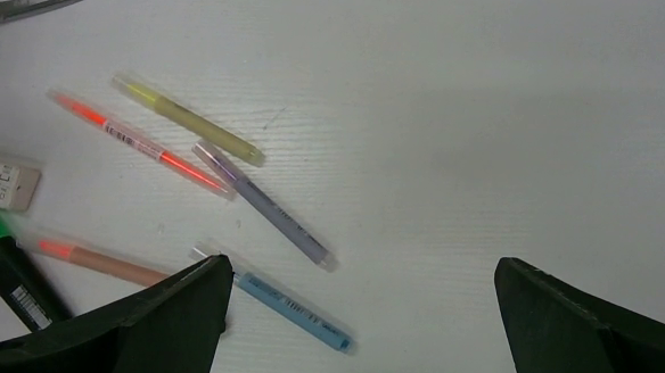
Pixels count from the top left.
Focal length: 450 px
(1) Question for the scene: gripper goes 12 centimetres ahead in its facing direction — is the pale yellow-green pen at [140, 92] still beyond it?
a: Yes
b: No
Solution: a
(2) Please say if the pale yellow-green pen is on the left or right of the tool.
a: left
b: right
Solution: a
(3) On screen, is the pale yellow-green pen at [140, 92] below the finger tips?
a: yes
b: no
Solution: b
